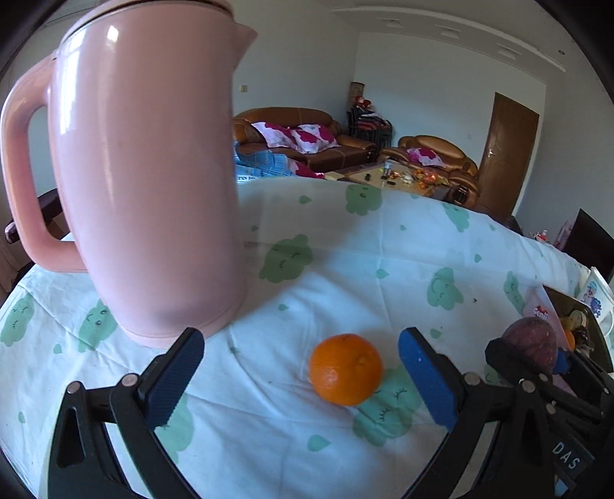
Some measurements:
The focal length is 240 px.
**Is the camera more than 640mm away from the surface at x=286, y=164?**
Yes

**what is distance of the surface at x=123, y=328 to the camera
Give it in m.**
Close to 0.145m.

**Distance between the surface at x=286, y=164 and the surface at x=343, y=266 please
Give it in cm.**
Looks like 124.2cm.

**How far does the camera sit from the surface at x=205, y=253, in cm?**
Depth: 13.8cm.

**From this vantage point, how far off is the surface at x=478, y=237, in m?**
Close to 0.245m.

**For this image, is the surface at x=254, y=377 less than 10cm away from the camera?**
No

